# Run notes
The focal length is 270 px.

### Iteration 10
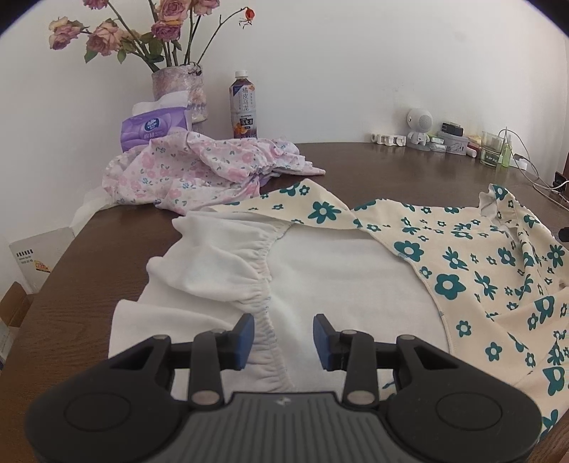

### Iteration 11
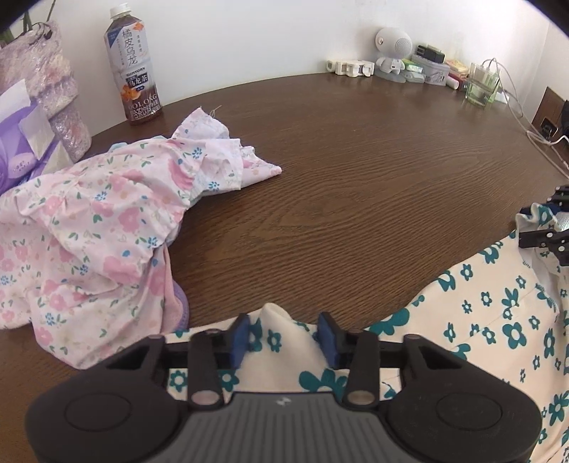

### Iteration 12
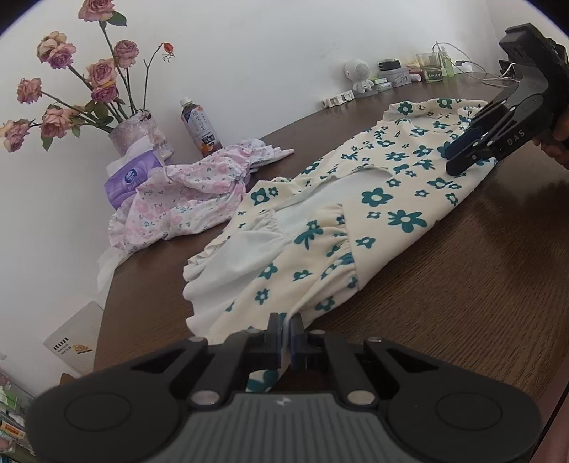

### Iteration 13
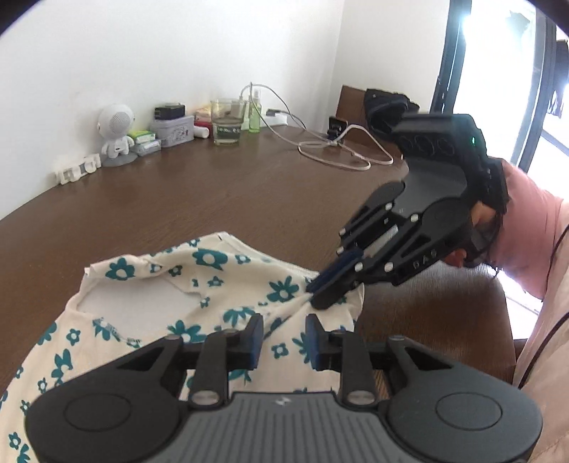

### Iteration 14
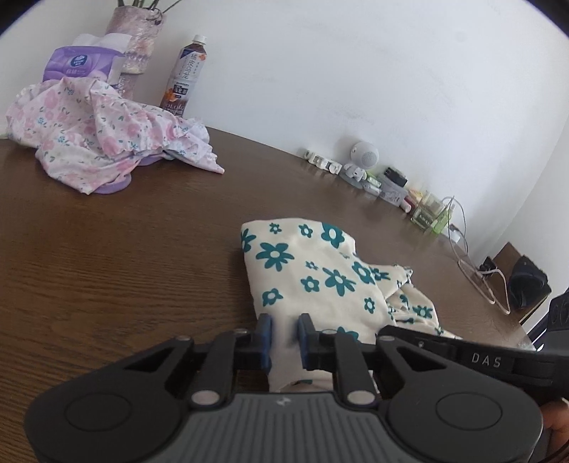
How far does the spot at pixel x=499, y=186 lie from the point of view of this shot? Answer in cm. 100.3 centimeters
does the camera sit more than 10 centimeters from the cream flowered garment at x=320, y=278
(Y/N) Y
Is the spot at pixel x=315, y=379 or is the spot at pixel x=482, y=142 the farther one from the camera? the spot at pixel x=482, y=142
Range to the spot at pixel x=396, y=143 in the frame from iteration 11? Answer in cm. 30.6 centimeters
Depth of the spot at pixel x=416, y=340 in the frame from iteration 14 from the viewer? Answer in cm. 17.6 centimeters
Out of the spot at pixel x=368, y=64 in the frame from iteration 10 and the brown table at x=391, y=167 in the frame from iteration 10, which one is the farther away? the spot at pixel x=368, y=64 in the frame from iteration 10
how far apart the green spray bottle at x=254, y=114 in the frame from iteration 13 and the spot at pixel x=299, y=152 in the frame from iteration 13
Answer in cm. 20.7 centimeters
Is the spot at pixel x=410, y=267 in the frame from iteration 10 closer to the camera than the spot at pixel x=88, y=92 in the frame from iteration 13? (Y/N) Y
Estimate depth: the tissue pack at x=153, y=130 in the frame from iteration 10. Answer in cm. 41.1 centimeters
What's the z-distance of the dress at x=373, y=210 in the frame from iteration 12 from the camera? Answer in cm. 22.0 centimeters
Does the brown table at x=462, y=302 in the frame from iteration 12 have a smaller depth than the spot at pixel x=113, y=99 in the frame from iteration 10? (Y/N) Y
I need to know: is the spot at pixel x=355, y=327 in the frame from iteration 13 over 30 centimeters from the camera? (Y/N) N
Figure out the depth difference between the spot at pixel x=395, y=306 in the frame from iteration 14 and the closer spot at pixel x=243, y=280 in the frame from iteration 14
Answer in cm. 5.3 centimeters
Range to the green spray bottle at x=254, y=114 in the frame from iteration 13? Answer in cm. 66.5 centimeters
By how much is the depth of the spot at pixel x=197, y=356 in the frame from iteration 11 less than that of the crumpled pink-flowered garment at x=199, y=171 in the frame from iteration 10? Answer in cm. 31.8 centimeters
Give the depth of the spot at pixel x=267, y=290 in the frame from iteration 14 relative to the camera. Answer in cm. 18.8 centimeters
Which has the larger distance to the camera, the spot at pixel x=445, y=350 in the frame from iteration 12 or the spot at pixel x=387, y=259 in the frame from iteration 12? the spot at pixel x=387, y=259 in the frame from iteration 12
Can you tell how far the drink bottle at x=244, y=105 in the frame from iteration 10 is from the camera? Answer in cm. 56.4 centimeters
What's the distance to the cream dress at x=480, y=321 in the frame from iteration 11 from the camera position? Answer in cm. 16.7 centimeters
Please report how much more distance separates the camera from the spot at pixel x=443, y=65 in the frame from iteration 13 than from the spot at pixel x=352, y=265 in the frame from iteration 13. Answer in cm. 72.9 centimeters
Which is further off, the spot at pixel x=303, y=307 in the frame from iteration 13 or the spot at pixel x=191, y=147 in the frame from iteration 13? the spot at pixel x=191, y=147 in the frame from iteration 13
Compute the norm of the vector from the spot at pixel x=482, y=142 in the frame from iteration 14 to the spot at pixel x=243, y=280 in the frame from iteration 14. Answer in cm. 116.4 centimeters
